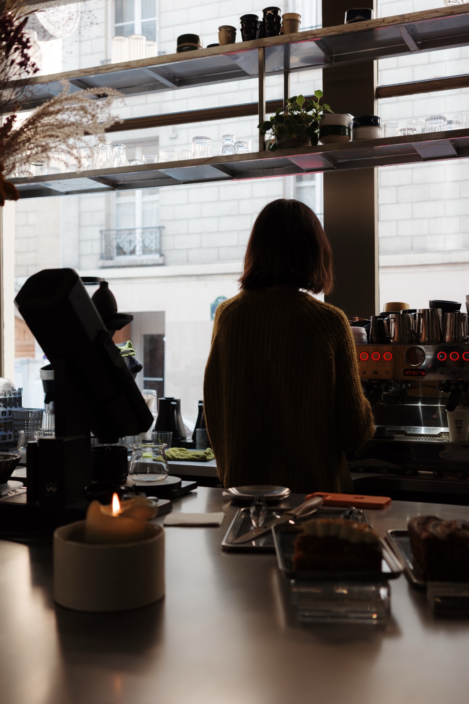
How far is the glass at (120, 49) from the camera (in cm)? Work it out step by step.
Opposite edges: (119, 36), (120, 62)
Physical size ≈ 11.5 cm
Apparent size = √((120 − 119)² + (62 − 36)²) = 26 px
Focal length ≈ 780 px
Depth = focal length × physical size / apparent size = 780 × 11.5 / 26 = 345.0 cm
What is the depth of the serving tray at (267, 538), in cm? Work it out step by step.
Opposite edges: (231, 522), (369, 522)
Physical size ≈ 21.9 cm
Apparent size = 369 − 231 = 138 px
Depth = focal length × physical size / apparent size = 780 × 21.9 / 138 = 123.8 cm
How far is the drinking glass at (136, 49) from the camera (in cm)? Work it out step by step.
Opposite edges: (136, 34), (136, 59)
Physical size ≈ 10.9 cm
Apparent size = 59 − 34 = 25 px
Depth = focal length × physical size / apparent size = 780 × 10.9 / 25 = 340.1 cm
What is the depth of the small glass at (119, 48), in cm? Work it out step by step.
Opposite edges: (119, 36), (119, 62)
Physical size ≈ 11.4 cm
Apparent size = 62 − 36 = 26 px
Depth = focal length × physical size / apparent size = 780 × 11.4 / 26 = 342.0 cm
